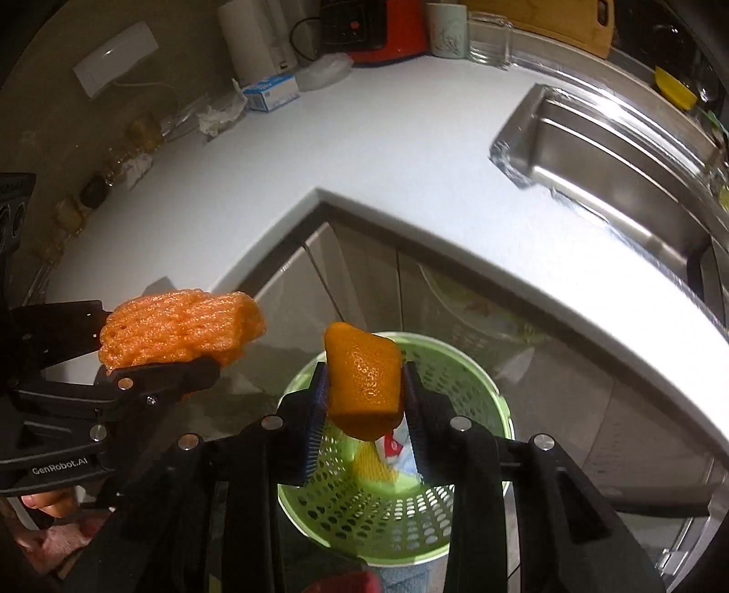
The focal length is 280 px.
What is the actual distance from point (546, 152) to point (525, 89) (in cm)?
16.4

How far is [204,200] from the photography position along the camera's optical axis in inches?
9.93

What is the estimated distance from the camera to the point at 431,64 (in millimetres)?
390

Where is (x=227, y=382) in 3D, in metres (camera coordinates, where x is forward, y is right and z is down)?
(0.254, -0.139, 0.083)

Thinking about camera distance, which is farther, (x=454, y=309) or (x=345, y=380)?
(x=454, y=309)

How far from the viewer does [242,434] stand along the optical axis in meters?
0.072

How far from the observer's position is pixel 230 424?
0.285 m

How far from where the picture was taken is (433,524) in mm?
261

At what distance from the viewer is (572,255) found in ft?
0.514

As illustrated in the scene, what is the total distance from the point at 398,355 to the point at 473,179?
0.539ft

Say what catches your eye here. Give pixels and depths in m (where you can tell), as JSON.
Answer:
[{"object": "clear plastic wrap", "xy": [326, 70]}, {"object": "milk carton", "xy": [270, 93], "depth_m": 0.326}, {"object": "foam net", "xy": [182, 329]}, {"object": "steel sink", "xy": [614, 151]}, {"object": "green basket", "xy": [455, 378], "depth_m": 0.320}]

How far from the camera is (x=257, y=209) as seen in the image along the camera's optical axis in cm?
22.4

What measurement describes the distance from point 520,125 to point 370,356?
31.6cm

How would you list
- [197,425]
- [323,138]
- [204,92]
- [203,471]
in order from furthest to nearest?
[204,92] > [323,138] > [197,425] > [203,471]

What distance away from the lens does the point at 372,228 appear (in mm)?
243

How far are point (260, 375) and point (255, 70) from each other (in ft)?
2.019

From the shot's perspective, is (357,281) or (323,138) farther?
(357,281)

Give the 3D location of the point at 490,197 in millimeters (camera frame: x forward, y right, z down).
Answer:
(191, 97, -79)
